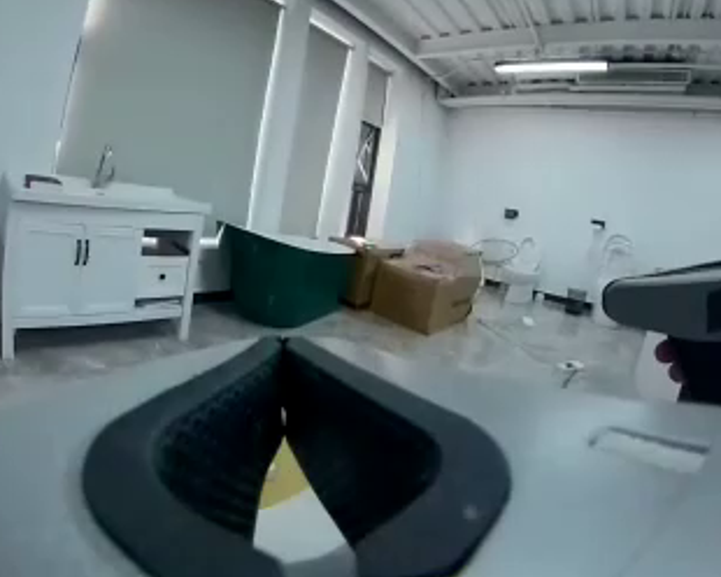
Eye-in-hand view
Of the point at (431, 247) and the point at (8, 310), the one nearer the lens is the point at (8, 310).
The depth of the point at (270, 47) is 226 centimetres.
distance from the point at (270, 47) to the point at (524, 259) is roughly 362 centimetres
